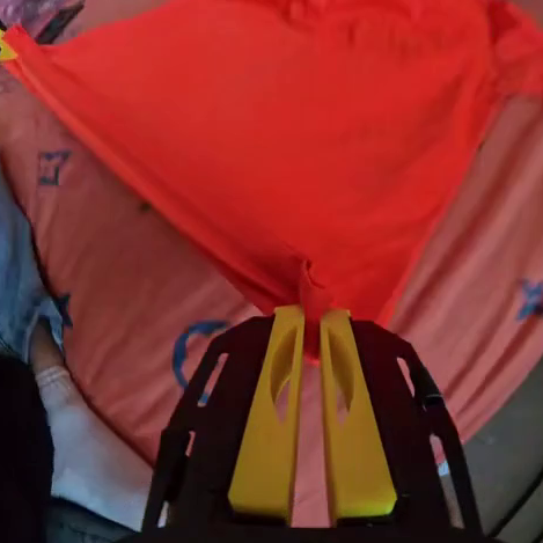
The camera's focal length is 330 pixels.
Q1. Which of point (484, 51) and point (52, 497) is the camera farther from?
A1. point (484, 51)

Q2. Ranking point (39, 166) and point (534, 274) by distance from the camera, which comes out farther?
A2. point (39, 166)

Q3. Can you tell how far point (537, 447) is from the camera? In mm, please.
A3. 597 mm

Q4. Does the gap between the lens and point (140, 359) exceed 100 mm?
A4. yes

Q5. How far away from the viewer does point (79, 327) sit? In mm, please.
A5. 285 mm

